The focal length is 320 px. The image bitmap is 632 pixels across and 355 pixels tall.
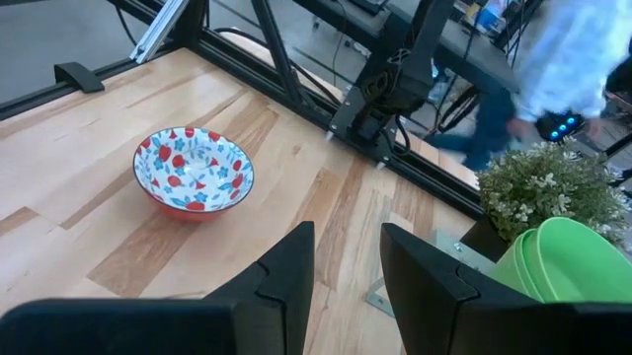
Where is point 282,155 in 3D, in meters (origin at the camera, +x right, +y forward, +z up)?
(-0.051, 0.492, 0.037)

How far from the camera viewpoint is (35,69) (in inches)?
59.12

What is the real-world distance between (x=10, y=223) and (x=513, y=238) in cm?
52.9

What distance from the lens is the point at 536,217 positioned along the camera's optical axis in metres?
0.386

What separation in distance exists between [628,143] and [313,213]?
4818mm

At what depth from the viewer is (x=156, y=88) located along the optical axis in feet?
1.547

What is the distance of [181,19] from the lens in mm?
550

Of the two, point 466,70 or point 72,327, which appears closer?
point 72,327

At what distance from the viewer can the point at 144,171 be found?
0.324 m

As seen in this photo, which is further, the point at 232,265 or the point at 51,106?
the point at 51,106

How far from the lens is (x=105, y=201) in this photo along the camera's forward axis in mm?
325

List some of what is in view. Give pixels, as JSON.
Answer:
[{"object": "person", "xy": [553, 59]}]

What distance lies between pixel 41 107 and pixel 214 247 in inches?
10.29

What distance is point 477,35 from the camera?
47.10 inches

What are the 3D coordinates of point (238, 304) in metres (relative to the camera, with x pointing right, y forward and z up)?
(-0.009, 0.036, -0.014)

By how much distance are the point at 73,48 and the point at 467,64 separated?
1944 millimetres

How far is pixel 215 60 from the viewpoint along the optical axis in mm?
579
